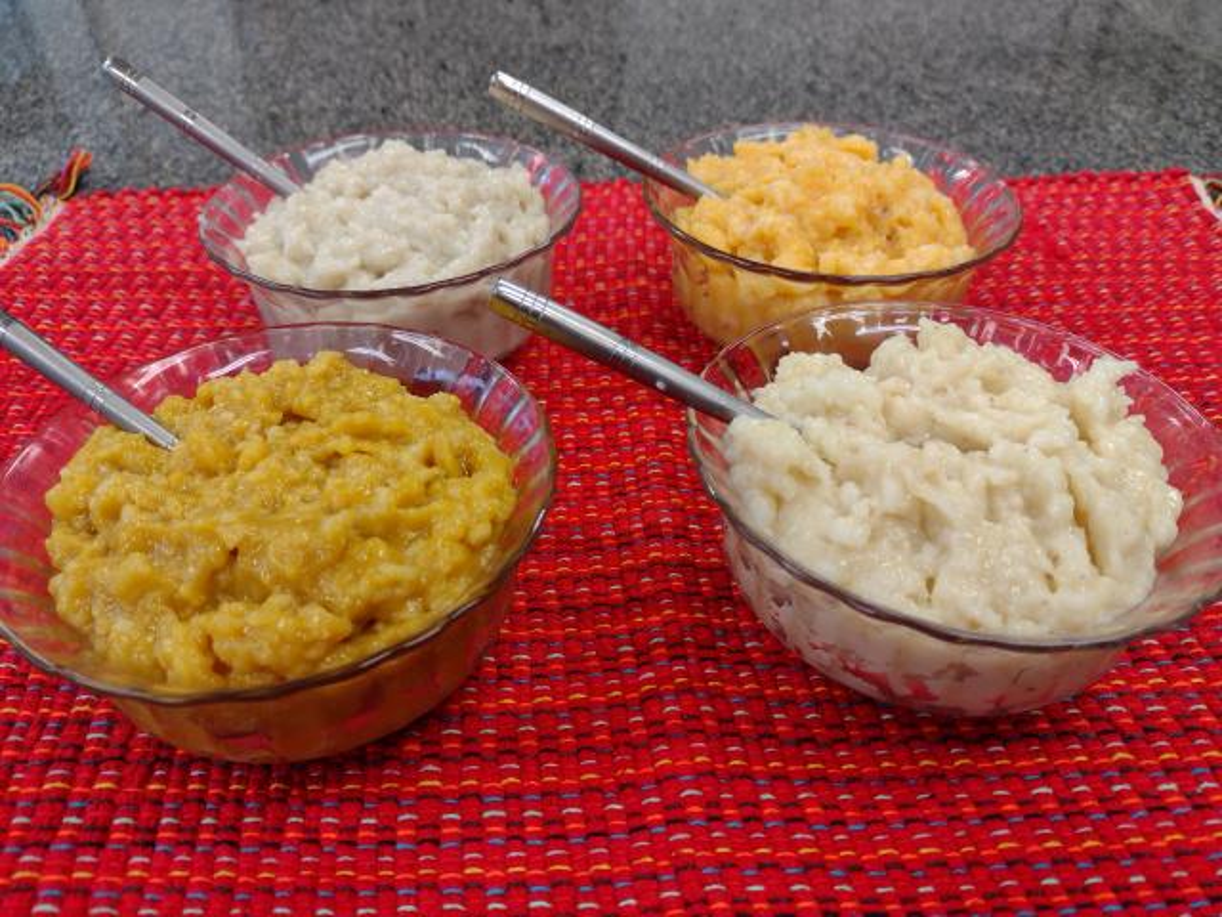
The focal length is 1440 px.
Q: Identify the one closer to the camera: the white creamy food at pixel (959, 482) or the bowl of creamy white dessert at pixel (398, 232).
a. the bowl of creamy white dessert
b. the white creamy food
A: b
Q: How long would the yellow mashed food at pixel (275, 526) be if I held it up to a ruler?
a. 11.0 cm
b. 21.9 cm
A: a
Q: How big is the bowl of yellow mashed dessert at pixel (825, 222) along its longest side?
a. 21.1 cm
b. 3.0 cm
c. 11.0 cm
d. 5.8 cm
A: c
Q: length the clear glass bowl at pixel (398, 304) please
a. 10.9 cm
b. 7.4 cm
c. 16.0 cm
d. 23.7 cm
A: a
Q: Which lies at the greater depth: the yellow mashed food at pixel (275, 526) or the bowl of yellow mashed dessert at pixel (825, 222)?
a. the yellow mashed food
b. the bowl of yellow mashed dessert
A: b
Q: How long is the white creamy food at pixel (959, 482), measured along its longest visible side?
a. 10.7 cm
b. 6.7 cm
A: a
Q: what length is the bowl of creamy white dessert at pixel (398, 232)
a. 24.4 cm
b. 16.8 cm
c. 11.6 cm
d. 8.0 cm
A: c
